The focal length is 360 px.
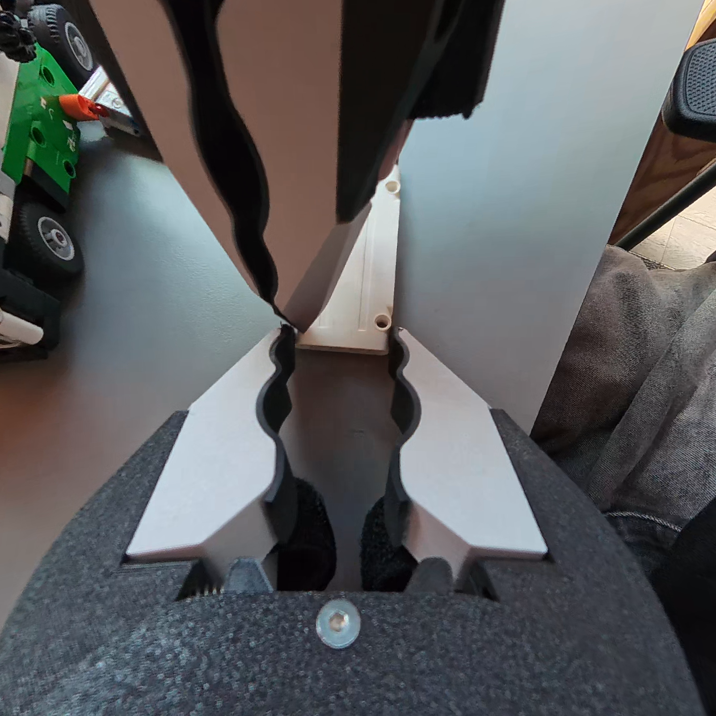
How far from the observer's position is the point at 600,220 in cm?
17.3

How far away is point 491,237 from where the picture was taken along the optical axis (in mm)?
170

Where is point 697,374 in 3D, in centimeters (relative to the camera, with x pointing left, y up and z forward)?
(-21.6, -1.1, 23.9)

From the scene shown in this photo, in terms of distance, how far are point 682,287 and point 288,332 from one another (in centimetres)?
30.1

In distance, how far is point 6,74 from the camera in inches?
5.17

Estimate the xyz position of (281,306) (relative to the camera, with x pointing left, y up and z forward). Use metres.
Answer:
(0.026, 0.017, 0.119)

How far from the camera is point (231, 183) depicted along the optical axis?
0.316ft

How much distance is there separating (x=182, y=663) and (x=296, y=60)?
0.296 feet

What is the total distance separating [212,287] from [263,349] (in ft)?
0.200

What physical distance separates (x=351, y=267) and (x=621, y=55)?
19.1 centimetres

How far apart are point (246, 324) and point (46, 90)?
0.418 ft

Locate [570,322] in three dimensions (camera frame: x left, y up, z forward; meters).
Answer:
(-0.090, 0.015, 0.158)

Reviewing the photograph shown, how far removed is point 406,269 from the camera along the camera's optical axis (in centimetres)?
16.5

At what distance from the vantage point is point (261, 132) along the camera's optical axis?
7.4 cm

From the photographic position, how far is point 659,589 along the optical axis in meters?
0.199

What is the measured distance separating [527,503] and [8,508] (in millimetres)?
182

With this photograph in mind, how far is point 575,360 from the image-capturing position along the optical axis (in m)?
0.264

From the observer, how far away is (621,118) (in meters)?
0.190
